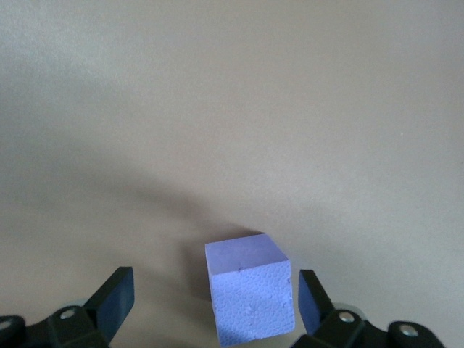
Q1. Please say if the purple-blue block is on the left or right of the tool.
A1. right

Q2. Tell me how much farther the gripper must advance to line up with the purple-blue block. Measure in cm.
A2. 3.6

